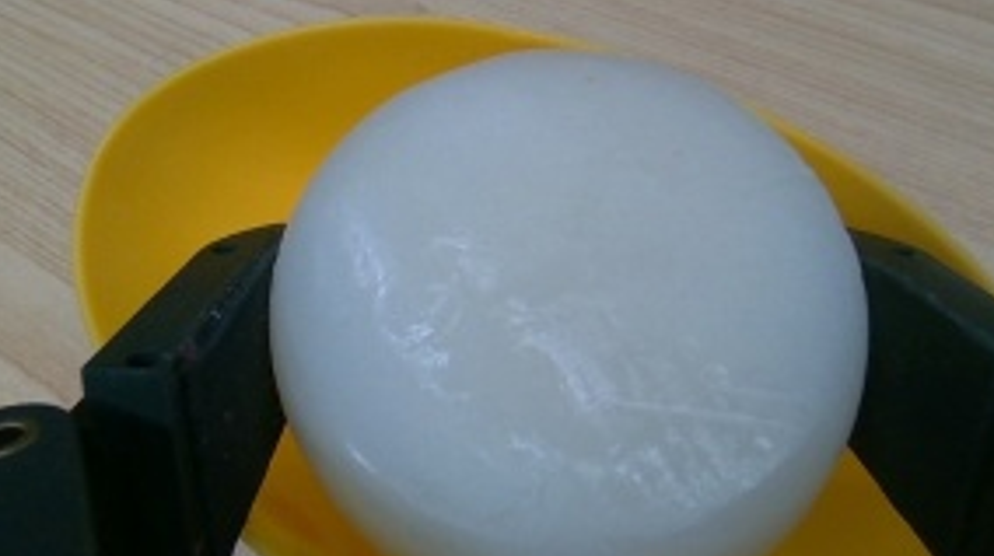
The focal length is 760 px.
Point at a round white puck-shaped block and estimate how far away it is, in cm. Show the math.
Pixel: (568, 295)
Edge pixels: (361, 125), (774, 537)
Size in the image = sqrt((774 - 361)**2 + (537 - 125)**2) = 583 px
Actual size ~ 5.8 cm
Depth = focal length * actual size / size in the image = 760 * 5.8 / 583 = 7.6 cm
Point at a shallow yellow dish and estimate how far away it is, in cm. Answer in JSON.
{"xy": [215, 152], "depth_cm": 11.4}
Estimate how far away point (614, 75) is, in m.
0.084
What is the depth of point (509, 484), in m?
0.067
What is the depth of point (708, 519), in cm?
6.6
